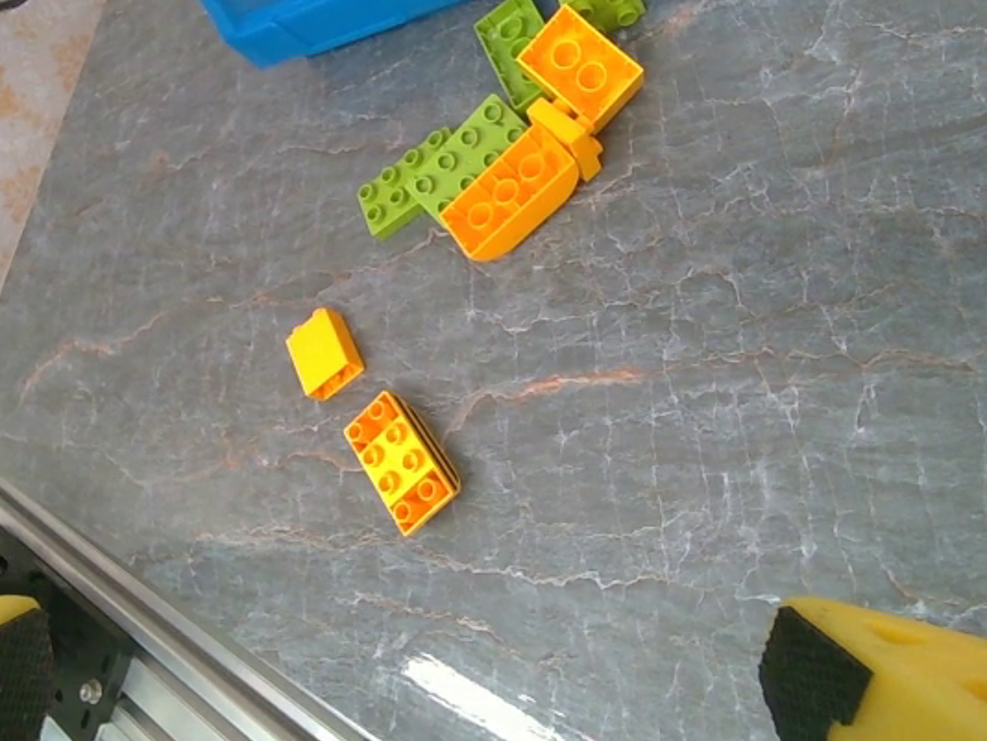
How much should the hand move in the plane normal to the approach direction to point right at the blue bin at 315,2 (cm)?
4.9 left, then 7.5 up

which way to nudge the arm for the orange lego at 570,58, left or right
right

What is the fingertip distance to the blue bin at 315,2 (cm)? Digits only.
38.3

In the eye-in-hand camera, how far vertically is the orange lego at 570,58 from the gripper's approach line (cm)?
5.2 up

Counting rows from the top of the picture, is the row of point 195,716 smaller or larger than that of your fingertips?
larger

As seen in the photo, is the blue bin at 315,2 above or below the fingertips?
above

